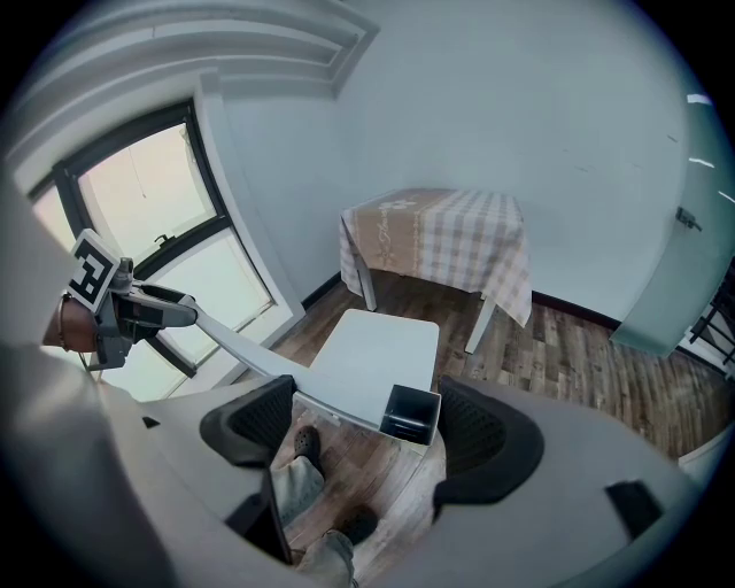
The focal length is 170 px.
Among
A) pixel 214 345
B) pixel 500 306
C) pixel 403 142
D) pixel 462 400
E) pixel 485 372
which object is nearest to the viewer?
pixel 462 400

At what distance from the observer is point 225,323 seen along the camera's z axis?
1135mm

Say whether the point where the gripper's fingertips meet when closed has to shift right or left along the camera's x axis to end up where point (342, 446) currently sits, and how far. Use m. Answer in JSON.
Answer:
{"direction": "left", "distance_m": 0.115}

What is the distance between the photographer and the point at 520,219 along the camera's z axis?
45.7 centimetres

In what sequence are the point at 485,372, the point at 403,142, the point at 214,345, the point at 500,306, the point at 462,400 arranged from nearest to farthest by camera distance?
the point at 462,400 → the point at 500,306 → the point at 485,372 → the point at 403,142 → the point at 214,345

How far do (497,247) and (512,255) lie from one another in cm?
5.6

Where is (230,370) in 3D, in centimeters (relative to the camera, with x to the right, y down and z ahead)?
(-92.1, 51.9, 91.8)

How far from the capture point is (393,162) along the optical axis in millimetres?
1039

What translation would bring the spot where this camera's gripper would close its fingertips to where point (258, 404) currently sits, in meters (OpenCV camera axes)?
(-0.037, -0.008, -0.051)

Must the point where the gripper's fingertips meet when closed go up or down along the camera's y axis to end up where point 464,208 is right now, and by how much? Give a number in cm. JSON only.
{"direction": "up", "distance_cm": 37.8}

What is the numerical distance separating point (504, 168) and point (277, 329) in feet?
5.807

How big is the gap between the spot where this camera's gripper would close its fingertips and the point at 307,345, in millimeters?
1146

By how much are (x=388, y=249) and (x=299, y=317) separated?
0.914 metres

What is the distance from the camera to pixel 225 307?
3.652ft

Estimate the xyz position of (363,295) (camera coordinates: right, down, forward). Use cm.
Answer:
(-3.8, 2.3, 109.3)

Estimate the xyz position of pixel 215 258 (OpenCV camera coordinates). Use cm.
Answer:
(-107.0, -23.0, 97.1)

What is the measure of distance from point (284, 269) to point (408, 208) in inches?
35.11

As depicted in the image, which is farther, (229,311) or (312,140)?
(229,311)

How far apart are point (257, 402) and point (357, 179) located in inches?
61.26

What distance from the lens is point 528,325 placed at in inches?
35.99

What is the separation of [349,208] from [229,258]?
96.3 centimetres

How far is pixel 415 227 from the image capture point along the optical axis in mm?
644

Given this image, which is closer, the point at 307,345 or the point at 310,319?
the point at 307,345

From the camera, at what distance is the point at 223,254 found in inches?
39.78

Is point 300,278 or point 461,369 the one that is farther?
point 300,278

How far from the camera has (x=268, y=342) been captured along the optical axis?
1136mm

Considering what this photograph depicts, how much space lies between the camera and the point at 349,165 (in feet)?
4.080
